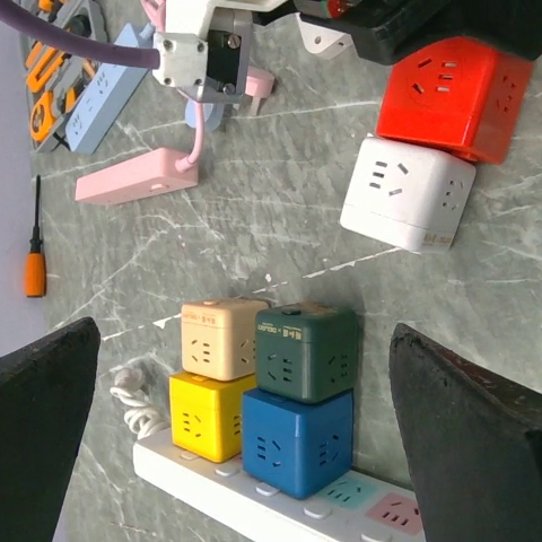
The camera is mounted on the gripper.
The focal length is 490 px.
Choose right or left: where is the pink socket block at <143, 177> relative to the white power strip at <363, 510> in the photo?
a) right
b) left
b

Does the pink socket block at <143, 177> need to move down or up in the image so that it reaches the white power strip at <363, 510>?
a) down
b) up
a

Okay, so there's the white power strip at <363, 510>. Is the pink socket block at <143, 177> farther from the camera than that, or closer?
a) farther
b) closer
a

